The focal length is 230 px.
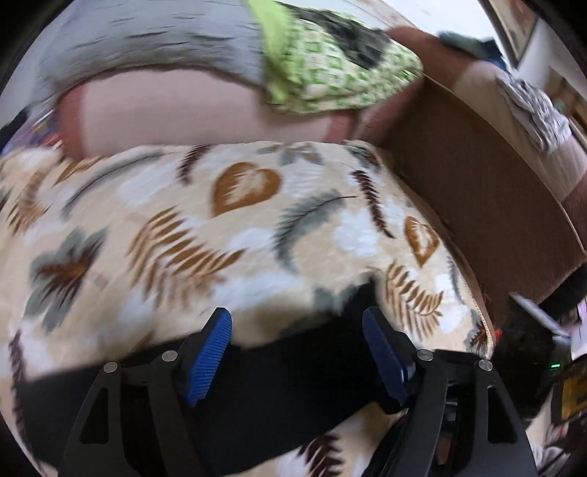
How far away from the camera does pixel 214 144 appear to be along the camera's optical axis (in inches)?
17.08

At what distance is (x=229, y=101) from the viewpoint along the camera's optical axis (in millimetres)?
385

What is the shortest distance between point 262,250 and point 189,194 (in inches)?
5.87

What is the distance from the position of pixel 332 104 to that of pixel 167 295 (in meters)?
0.50

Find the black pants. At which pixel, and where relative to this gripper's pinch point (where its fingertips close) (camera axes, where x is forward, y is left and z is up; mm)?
(279, 385), offset (73, 18, -104)

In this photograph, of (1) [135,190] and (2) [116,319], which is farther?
(1) [135,190]

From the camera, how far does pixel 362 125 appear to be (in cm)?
59.0

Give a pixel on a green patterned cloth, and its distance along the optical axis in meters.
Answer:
(330, 62), 0.338 meters

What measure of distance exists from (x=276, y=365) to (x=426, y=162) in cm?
68.2

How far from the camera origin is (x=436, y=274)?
0.39 meters

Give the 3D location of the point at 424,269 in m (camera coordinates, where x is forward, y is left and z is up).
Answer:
(0.388, -0.247, -0.036)

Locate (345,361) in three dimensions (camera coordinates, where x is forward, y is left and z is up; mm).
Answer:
(242, -57, -131)

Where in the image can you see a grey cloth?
(165, 40)

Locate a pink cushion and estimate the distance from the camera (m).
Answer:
(183,114), 0.359 m

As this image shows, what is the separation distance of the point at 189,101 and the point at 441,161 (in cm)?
67.8

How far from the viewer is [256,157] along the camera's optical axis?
17.01 inches

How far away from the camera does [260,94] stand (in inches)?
15.78

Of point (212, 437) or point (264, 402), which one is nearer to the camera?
point (212, 437)

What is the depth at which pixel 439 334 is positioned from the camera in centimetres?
30.9

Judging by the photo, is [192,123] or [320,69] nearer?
[320,69]

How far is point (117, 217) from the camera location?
0.24m
